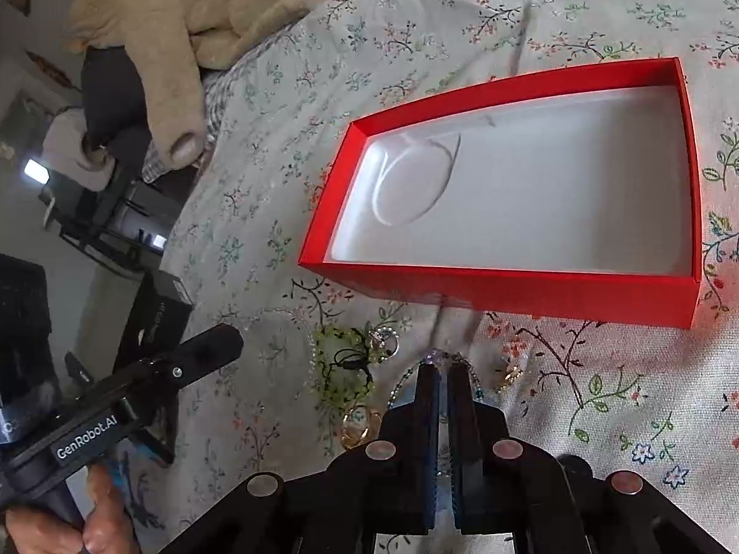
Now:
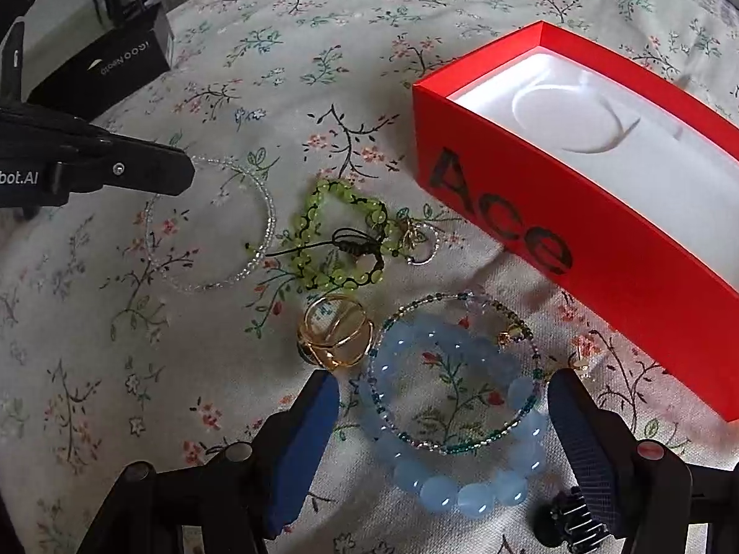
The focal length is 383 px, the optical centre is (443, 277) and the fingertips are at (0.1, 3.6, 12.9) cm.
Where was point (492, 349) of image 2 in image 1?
[456, 387]
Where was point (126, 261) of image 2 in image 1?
[244, 453]
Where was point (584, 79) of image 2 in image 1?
[408, 137]
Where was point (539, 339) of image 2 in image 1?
[477, 365]
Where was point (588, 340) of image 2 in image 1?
[514, 342]
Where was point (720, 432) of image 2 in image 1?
[681, 346]
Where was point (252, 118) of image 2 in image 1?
[255, 320]
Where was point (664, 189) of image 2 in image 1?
[497, 188]
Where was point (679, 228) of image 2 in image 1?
[518, 219]
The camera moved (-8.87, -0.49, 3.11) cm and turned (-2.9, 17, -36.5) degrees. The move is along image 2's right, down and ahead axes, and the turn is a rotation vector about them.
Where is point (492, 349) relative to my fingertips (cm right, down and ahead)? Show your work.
In image 1: (456, 387)
Lens distortion: small
Without the rotation = (456, 387) rotated by (2.9, -17, 36.5) degrees = (282, 323)
Disparity in x = 282 - 492 = -210 px
Pixels from centre = 282 - 443 = -161 px
Depth = (focal length · move right - pixels from centre · move ahead) / disparity = (383 · (-8.87) - (-161) · 3.11) / (-210) = (-3397.21 - (-500.71)) / (-210) = -2896.5 / (-210) = 13.8 cm
Right of the camera = (x - centre x) · depth / focal length = (492 - 443) · 13.8 / 383 = 1.8 cm
Down from the camera = (y - centre y) · depth / focal length = (349 - 277) · 13.8 / 383 = 2.6 cm
Offset = (right, down, depth) - fingertips = (1.8, 2.6, 13.8) - (0.1, 3.6, 12.9) = (1.7, -1.0, 0.9) cm
If I closed now, would that point be between the fingertips? maybe
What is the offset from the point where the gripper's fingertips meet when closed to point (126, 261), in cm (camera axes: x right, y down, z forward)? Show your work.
In image 1: (244, 453)
Lens distortion: large, but it mostly cancels out here
Without the rotation = (244, 453) rotated by (2.9, -17, 36.5) degrees = (-8, 244)
Disparity in x = -8 - 126 = -134 px
Pixels from centre = -8 - 443 = -451 px
Depth = (focal length · move right - pixels from centre · move ahead) / disparity = (383 · (-8.87) - (-451) · 3.11) / (-134) = (-3397.21 - (-1402.61)) / (-134) = -1994.6 / (-134) = 14.9 cm
Right of the camera ≈ -16.6 cm
Down from the camera ≈ -0.8 cm
Offset = (right, down, depth) - fingertips = (-16.6, -0.8, 14.9) - (0.1, 3.6, 12.9) = (-16.7, -4.4, 2.0) cm
If I closed now, would that point be between the fingertips? no
